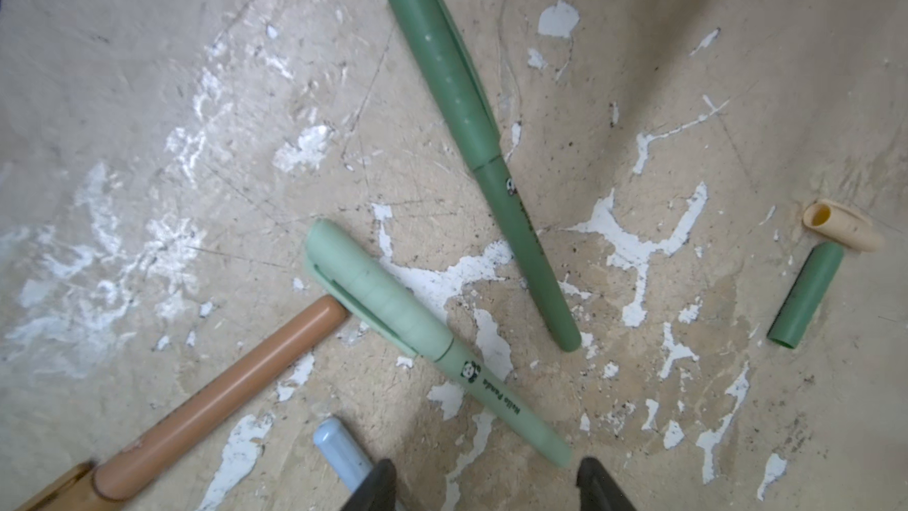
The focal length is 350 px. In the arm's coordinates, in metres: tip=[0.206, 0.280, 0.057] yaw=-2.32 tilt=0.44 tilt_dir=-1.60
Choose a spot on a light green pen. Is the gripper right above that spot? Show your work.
Light green pen: at (505, 403)
Going straight down, the gripper lands at: (441, 395)
Offset right in the picture ≈ 0.023 m
Offset up in the picture ≈ -0.001 m
Picture right, in the arm's axes = (cos(yaw), sin(yaw)) = (cos(-2.32), sin(-2.32)) = (-0.681, -0.732)
Picture up, in the arm's axes = (-sin(yaw), cos(yaw)) = (0.732, -0.681)
Move = offset right * picture right + offset up * picture up = 0.023 * (-0.681, -0.732) + (-0.001) * (0.732, -0.681) = (-0.016, -0.016) m
Target = tip + move = (0.206, 0.280) + (-0.016, -0.016) = (0.190, 0.264) m
Length of the move = sqrt((-0.016)^2 + (-0.016)^2) = 0.023 m
Lined up (within 0.02 m)? 0.023 >= 0.02, so no
